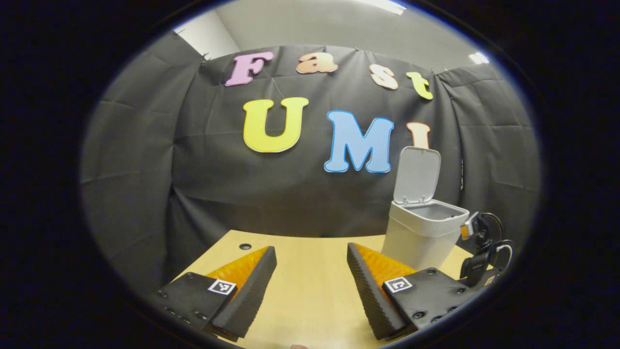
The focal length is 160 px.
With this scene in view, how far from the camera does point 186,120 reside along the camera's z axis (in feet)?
1.94

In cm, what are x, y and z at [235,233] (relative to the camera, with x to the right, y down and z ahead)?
(-36.9, 31.3, 66.9)

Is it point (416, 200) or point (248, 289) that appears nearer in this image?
point (248, 289)

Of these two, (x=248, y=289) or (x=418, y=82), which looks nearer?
(x=248, y=289)

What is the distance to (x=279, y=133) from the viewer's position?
0.64 metres

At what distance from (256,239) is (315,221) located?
29.9cm

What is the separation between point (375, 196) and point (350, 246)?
63.9cm

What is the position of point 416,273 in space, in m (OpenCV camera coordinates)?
(0.067, 0.067, 0.061)

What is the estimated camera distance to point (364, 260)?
0.322ft

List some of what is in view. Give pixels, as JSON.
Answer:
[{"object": "pale grey garbage bin", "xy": [421, 232]}, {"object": "wooden desktop", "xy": [310, 291]}]

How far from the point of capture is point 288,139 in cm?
64.3

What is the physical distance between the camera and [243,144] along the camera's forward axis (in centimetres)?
63.1

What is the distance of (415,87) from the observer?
62.4cm

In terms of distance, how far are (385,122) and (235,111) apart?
72.0 centimetres

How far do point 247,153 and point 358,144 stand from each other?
49.7cm

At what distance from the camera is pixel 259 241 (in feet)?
2.11

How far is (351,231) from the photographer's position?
715 mm

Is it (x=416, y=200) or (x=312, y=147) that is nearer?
(x=416, y=200)
